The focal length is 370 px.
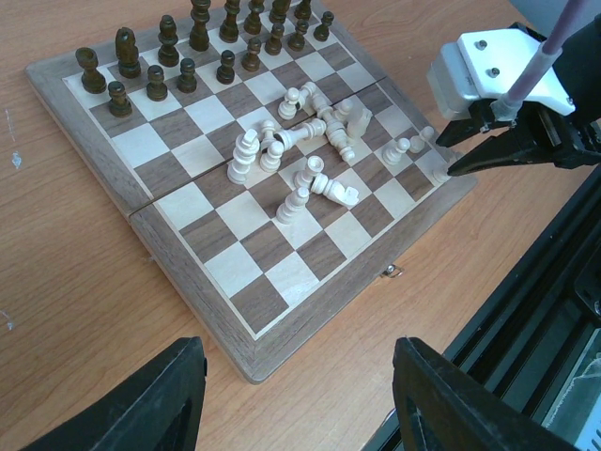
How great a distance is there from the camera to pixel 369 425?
0.890 feet

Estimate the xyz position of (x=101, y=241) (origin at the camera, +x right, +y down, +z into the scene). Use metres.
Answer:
(-0.141, 0.011, 0.264)

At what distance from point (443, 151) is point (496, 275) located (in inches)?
5.23

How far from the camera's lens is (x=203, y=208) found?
0.882ft

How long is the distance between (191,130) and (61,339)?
0.17 metres

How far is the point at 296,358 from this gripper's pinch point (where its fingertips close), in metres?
0.19

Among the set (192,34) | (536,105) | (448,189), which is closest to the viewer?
(536,105)

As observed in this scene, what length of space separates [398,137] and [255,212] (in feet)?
0.55

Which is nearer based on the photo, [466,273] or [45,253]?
[45,253]

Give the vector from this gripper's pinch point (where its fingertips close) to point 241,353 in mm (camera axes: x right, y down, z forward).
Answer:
(-37, 48, 145)

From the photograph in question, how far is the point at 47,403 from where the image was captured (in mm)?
221

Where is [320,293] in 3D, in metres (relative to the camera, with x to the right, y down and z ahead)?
(0.017, 0.049, 0.272)

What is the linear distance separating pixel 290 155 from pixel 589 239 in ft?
1.18

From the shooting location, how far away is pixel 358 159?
0.33 meters

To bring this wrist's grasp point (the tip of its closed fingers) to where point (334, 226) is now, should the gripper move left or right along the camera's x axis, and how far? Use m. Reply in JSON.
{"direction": "right", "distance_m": 0.030}

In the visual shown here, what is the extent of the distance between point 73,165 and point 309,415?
0.841 ft

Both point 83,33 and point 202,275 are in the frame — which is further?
point 83,33

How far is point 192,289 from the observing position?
0.806ft

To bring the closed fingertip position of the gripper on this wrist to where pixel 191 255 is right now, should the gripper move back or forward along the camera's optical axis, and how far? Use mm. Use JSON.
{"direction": "forward", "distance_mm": 159}

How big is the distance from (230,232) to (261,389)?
0.11 metres

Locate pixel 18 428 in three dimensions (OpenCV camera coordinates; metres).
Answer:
(-0.163, 0.118, 0.213)

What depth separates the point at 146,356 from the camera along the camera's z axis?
0.805ft

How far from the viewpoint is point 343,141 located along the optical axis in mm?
316

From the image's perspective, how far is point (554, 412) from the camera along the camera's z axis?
320 millimetres

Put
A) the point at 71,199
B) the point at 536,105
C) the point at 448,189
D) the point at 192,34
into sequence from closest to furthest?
the point at 536,105, the point at 71,199, the point at 192,34, the point at 448,189

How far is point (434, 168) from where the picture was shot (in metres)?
0.35

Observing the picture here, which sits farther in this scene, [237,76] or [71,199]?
[237,76]
